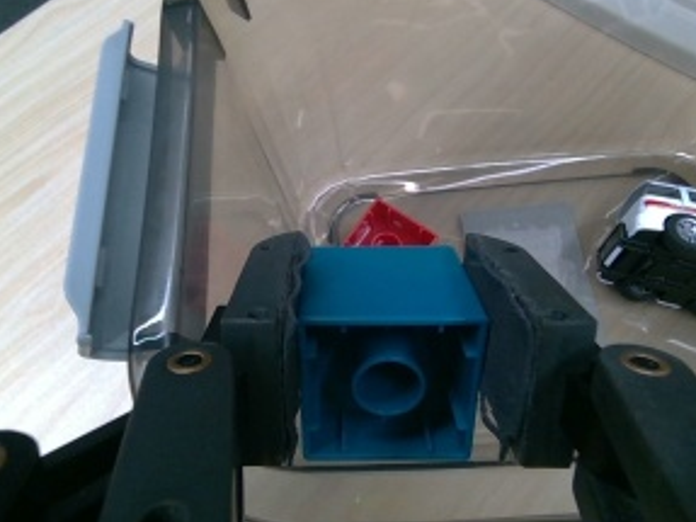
[request] So how far away from us is the blue toy brick at pixel (384, 367) in this picture? Round it.
[reply] 10 cm
[request] What's the depth to the surface at (503, 185)? Round it.
[reply] 25 cm
[request] Which is nearest the camera out of the surface at (558, 217) and the surface at (534, 18)?
[reply] the surface at (558, 217)
[request] Range to the surface at (200, 319)? Round it.
[reply] 11 cm
